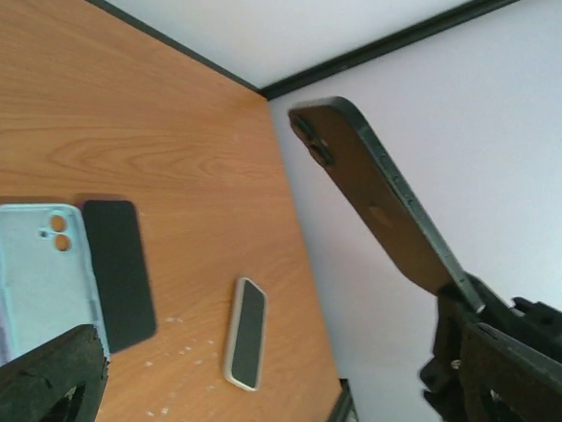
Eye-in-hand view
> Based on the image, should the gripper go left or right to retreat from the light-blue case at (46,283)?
Right.
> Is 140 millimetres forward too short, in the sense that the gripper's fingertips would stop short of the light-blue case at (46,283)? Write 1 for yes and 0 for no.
1
